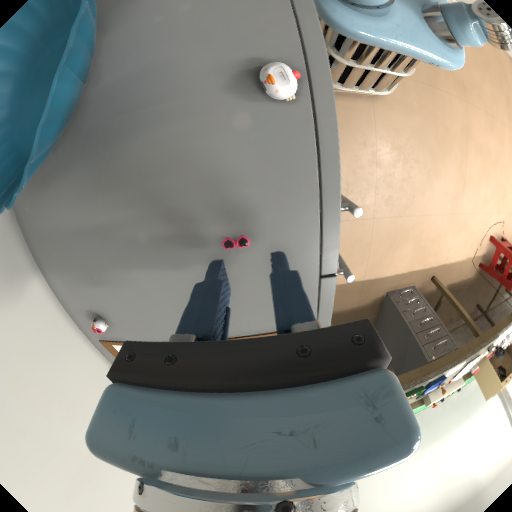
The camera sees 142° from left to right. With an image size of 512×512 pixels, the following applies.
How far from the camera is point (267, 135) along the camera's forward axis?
129 millimetres

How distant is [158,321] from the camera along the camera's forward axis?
231 millimetres

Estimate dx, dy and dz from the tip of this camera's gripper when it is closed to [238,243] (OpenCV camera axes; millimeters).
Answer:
(-10, -22, 18)

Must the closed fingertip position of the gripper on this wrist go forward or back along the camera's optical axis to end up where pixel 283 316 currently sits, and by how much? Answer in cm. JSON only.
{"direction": "back", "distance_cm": 6.7}

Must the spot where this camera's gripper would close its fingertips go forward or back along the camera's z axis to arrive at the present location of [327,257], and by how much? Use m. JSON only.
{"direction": "forward", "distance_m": 0.031}

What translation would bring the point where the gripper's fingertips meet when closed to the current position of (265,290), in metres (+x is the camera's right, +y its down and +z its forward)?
(0.014, 0.022, 0.048)

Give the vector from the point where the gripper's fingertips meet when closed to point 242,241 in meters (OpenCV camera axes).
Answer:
(-0.007, -0.024, 0.018)

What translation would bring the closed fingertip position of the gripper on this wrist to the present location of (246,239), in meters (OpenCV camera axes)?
(-0.003, -0.026, 0.018)

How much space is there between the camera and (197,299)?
105 mm

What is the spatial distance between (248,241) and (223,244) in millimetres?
21

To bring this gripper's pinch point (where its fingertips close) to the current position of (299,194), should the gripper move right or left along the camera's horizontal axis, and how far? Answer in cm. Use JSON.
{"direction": "right", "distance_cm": 3.8}

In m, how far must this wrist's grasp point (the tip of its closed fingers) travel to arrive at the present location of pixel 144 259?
0.11

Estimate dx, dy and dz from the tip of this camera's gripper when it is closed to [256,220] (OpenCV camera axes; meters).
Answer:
(0.005, -0.040, 0.011)

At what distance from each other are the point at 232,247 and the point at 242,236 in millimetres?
13

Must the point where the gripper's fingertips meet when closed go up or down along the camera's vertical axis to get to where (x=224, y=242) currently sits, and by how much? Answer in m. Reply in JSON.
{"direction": "up", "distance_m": 0.023}

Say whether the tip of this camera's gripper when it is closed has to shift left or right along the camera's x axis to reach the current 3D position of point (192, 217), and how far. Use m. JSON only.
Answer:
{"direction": "left", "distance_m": 0.047}

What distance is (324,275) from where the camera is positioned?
19.9 cm

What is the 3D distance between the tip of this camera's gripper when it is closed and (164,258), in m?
0.09

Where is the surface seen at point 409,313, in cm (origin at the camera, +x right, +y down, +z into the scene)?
(100.2, 37.5, 105.2)
